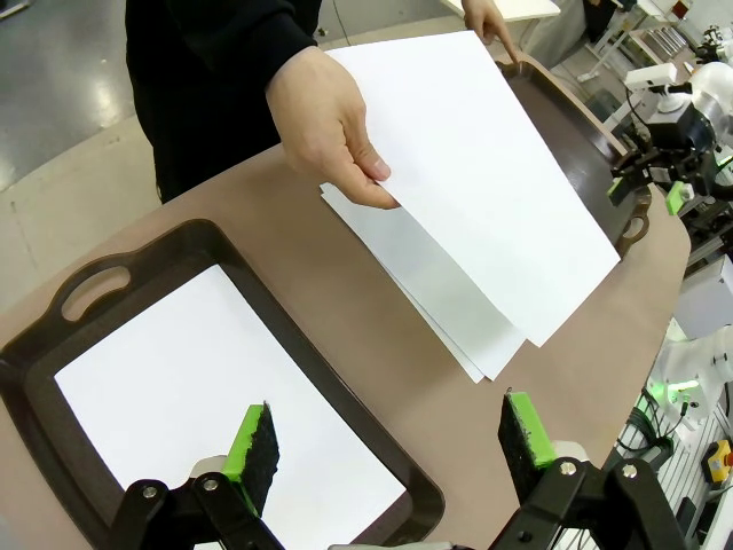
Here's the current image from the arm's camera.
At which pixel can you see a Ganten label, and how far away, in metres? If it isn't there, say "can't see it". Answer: can't see it
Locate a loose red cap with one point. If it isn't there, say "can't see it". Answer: can't see it
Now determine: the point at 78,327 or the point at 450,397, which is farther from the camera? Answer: point at 450,397
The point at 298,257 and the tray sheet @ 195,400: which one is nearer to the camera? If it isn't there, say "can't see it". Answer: tray sheet @ 195,400
